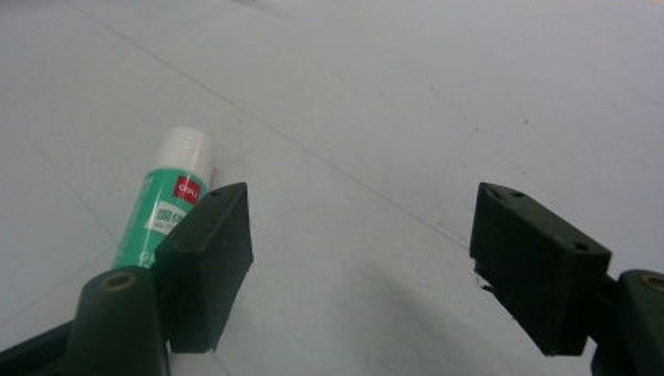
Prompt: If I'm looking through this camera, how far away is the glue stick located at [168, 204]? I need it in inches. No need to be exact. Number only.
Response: 5

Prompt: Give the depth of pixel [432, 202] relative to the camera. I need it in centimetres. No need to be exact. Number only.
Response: 16

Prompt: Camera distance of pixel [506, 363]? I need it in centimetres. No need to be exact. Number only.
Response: 12

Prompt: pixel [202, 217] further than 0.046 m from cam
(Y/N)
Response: Y

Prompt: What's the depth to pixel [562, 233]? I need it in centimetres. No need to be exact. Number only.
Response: 7

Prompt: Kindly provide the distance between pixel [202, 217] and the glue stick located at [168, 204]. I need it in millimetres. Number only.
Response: 57

